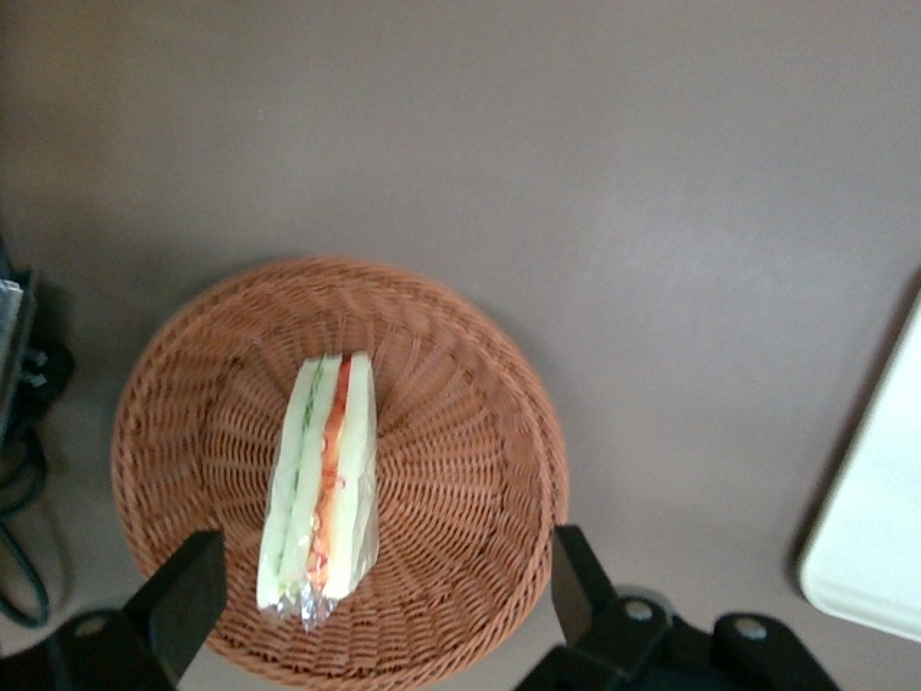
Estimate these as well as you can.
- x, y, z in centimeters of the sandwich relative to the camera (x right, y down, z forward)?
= (-7.9, 7.2, 30.9)
